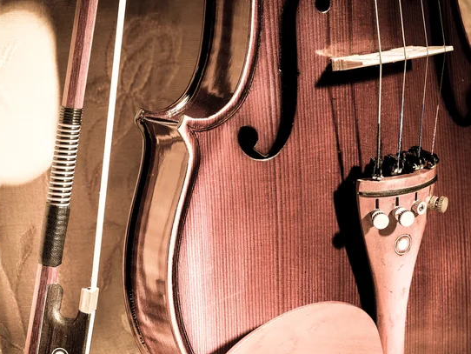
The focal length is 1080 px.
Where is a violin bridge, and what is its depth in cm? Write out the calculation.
Pixel: (387, 56)
Endpoints: (332, 64), (452, 47)
Size in the image = √((452 - 332)² + (64 - 47)²) = 121 px
True size ≈ 4.9 cm
Distance = focal length · true size / size in the image = 1080 · 4.9 / 121 = 43.7 cm
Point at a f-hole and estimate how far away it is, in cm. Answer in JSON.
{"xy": [286, 74], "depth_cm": 42.7}
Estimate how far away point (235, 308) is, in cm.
42.5
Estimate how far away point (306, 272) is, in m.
0.44
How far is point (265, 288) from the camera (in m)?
0.43
